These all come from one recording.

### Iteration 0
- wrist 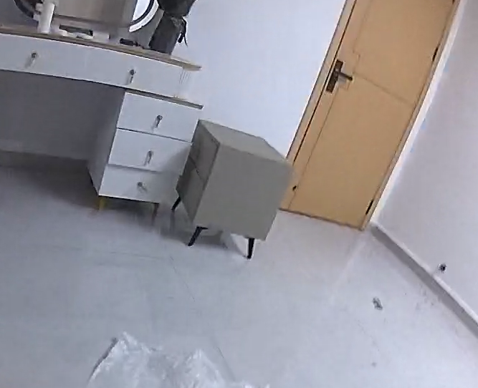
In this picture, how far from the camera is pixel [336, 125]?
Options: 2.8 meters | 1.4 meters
2.8 meters

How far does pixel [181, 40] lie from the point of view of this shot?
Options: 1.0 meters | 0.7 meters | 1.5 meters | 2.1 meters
2.1 meters

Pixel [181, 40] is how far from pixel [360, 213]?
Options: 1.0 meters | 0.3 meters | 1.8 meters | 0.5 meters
1.8 meters


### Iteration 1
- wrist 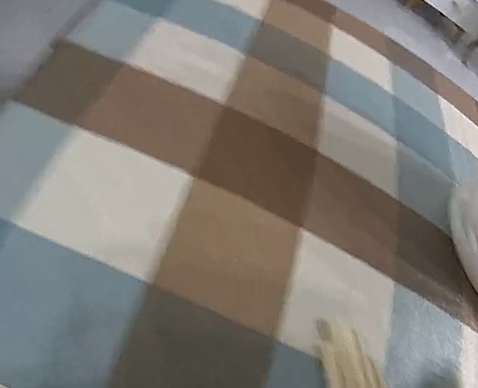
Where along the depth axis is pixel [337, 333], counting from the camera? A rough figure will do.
0.2 meters

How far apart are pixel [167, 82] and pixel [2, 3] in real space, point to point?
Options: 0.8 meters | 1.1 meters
0.8 meters

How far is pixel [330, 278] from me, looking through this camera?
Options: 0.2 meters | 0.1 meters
0.2 meters


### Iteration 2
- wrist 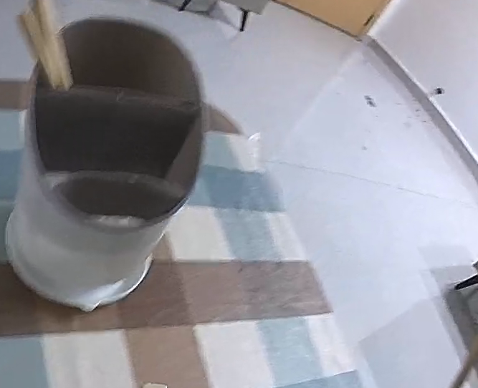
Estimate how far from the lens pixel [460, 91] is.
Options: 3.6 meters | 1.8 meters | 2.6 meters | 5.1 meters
2.6 meters

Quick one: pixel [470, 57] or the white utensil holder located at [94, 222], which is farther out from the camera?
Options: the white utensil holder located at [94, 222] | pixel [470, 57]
pixel [470, 57]

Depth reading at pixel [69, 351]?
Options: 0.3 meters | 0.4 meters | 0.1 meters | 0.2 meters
0.3 meters

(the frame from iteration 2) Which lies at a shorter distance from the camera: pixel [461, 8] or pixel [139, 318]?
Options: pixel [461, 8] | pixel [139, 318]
pixel [139, 318]

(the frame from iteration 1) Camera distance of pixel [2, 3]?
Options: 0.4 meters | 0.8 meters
0.8 meters

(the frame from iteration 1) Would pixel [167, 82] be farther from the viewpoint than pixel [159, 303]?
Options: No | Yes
Yes

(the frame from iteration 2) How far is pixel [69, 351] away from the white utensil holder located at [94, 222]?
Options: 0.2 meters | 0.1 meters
0.1 meters

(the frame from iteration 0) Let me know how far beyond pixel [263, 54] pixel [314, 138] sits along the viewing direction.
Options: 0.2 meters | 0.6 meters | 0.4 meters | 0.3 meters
0.4 meters

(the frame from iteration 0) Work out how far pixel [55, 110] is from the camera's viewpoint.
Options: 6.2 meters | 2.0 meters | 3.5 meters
2.0 meters

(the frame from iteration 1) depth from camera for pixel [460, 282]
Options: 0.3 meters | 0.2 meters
0.3 meters

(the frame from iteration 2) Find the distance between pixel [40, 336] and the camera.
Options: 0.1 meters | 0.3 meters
0.3 meters

